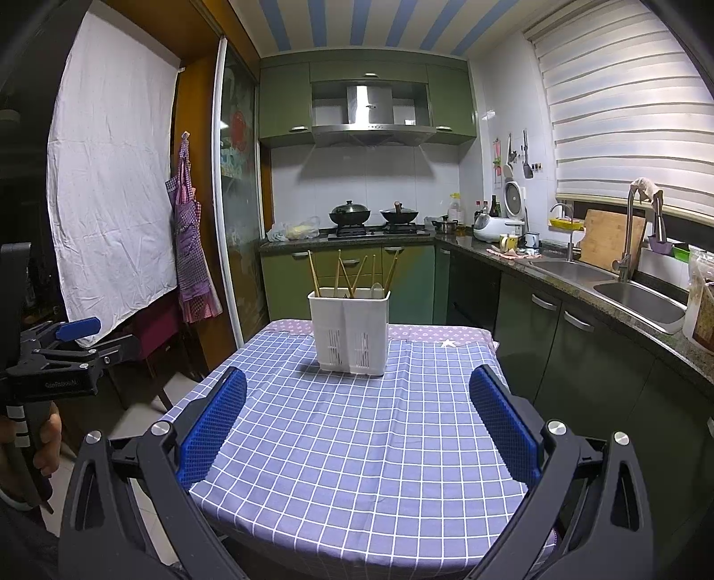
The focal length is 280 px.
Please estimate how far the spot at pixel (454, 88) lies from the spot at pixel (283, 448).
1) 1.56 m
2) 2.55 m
2

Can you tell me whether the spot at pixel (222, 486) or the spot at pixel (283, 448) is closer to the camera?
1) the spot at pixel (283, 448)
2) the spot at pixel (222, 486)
2

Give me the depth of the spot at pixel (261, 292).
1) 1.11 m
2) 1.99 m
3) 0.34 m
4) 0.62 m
2

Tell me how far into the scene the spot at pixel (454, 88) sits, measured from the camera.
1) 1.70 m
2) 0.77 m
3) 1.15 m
1

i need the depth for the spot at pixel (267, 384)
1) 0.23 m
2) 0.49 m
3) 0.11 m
2

